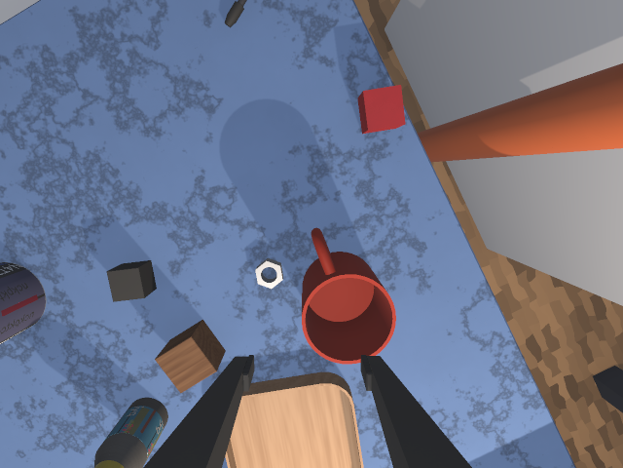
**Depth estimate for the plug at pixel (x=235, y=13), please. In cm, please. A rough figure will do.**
34 centimetres.

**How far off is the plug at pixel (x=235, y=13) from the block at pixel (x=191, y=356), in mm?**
322 millimetres.

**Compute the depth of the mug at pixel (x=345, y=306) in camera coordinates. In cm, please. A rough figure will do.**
39 centimetres.

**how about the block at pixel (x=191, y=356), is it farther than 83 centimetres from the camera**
Nope.

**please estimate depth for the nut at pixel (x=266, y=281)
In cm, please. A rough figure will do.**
38 centimetres.

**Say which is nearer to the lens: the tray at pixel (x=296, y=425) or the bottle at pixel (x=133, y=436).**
The bottle.

